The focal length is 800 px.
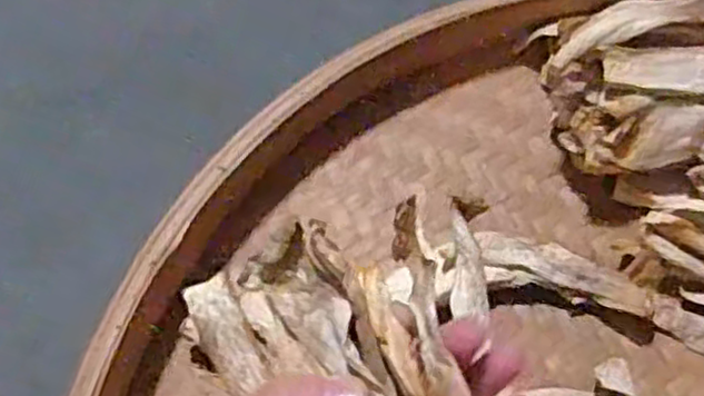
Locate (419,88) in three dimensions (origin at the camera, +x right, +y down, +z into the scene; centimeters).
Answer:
(4.2, -6.5, 48.1)

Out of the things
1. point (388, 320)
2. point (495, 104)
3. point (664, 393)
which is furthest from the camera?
point (495, 104)

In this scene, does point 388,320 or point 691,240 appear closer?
point 388,320

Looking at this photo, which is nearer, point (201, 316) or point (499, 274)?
point (201, 316)

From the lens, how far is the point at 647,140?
1.357ft

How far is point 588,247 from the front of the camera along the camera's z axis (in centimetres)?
43.3

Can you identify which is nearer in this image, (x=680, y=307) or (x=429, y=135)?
(x=680, y=307)

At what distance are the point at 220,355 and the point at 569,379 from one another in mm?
196

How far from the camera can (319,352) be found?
0.898 feet

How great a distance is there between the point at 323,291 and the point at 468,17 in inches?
9.70

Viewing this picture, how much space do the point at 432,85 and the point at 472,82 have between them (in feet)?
0.083

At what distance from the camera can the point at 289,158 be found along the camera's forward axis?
453mm

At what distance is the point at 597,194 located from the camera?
0.450m

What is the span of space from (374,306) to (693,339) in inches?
8.53

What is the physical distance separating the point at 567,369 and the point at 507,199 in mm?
104

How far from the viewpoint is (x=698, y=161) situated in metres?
0.414

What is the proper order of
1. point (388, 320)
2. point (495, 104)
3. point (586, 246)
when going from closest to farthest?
point (388, 320) < point (586, 246) < point (495, 104)

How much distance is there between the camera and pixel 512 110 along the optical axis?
0.477 m

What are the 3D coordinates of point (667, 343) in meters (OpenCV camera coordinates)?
(0.168, 0.077, 0.406)

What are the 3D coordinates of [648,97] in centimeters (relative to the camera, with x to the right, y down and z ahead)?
(15.6, -5.3, 40.7)

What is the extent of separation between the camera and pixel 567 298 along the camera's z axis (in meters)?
0.410

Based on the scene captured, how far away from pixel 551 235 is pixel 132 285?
22.3cm

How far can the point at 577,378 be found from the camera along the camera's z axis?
39.7 centimetres
